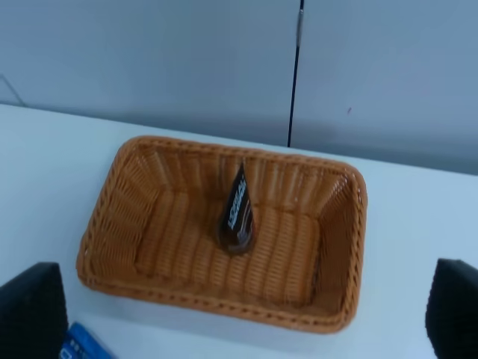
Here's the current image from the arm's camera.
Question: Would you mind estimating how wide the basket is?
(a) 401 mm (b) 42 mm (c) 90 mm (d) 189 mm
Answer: (d)

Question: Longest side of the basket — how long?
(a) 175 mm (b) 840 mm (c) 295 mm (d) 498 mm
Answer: (c)

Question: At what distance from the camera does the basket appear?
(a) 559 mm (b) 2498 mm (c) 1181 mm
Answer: (a)

